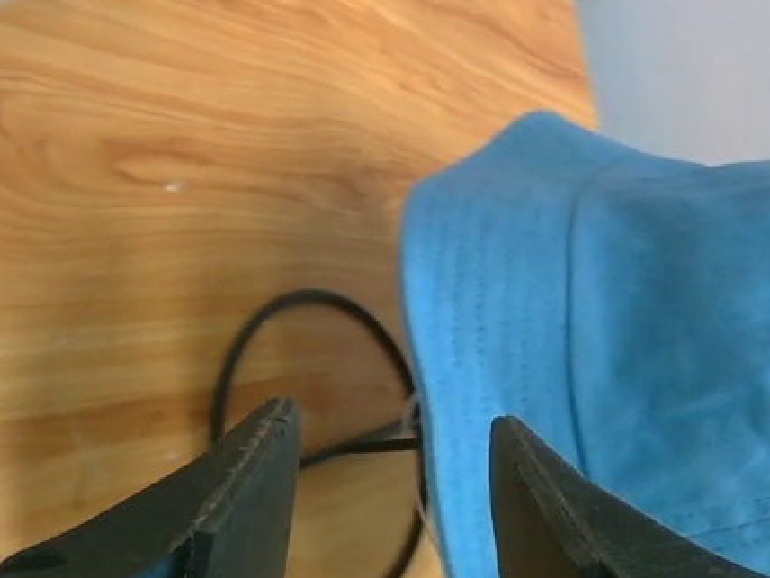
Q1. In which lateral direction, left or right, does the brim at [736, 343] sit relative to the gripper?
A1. right

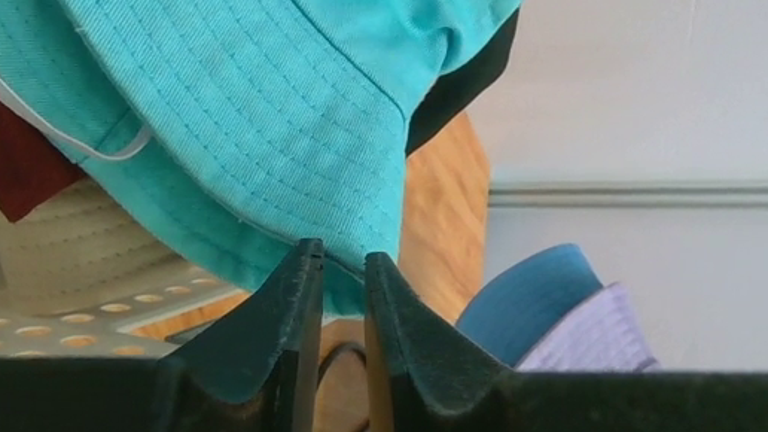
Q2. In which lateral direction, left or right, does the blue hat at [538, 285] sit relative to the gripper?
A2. right

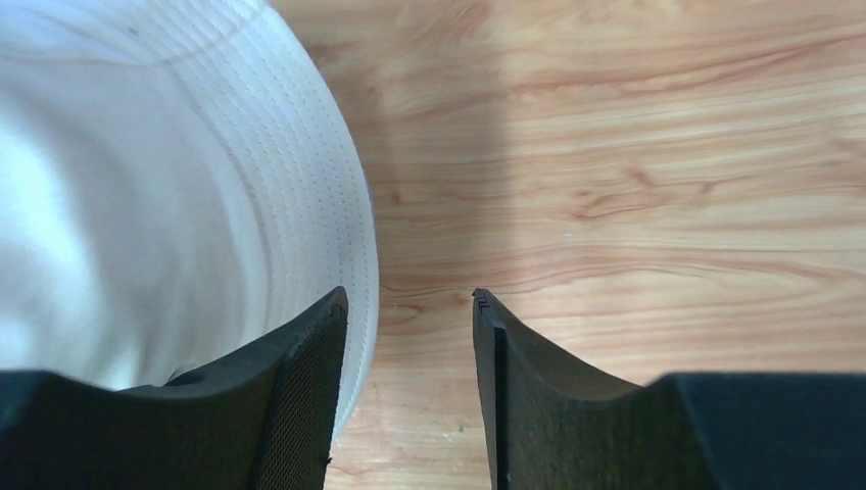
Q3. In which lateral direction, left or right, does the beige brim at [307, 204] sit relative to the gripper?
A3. left

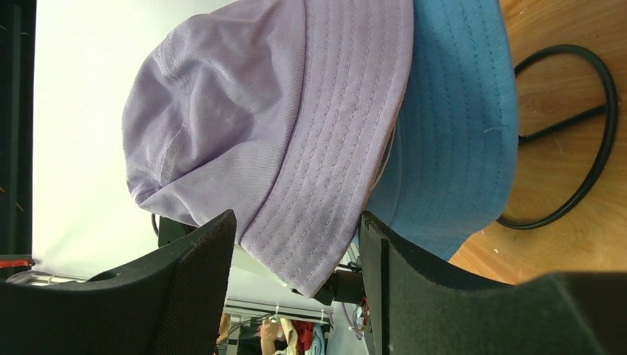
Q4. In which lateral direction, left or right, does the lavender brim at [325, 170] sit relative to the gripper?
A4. right

